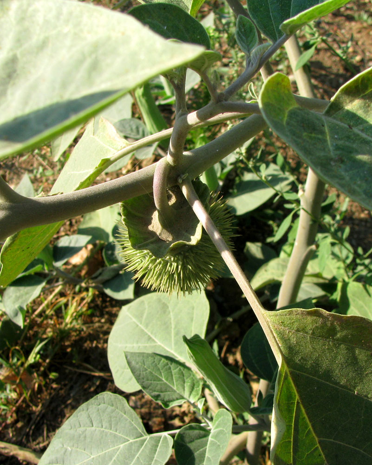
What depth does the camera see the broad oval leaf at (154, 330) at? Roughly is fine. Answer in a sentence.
From where the picture was taken, the broad oval leaf at (154, 330) is about 0.43 m away.
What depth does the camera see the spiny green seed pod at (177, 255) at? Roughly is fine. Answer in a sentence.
From where the picture was taken, the spiny green seed pod at (177, 255) is about 0.31 m away.
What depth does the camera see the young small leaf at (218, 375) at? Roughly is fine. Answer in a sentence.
From where the picture was taken, the young small leaf at (218, 375) is about 0.33 m away.
